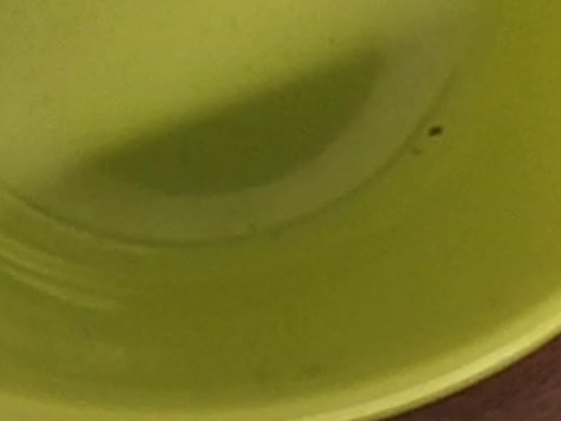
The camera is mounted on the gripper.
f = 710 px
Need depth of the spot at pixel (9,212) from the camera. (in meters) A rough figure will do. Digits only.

0.08

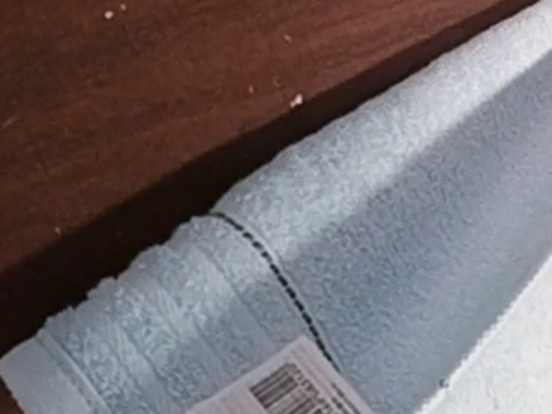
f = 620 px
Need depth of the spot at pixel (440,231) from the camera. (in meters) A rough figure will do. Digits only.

0.20

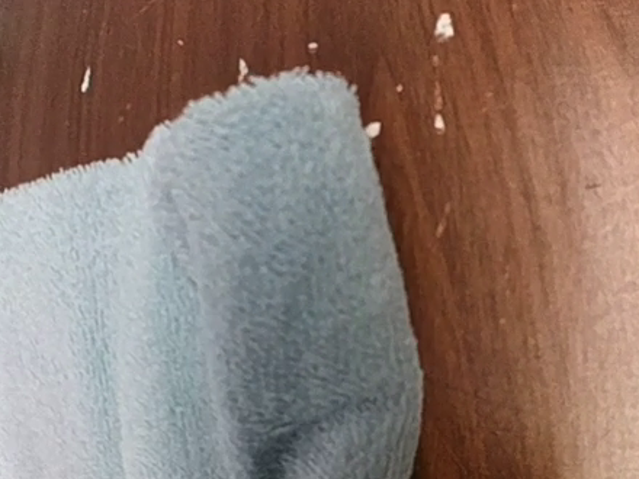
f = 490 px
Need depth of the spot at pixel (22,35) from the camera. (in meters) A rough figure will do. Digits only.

0.17

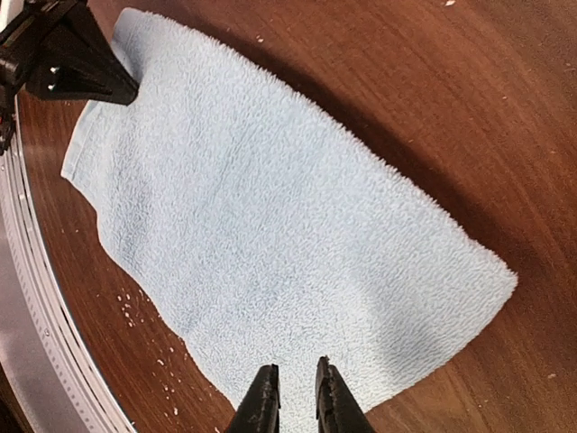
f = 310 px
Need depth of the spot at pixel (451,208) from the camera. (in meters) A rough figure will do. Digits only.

0.13

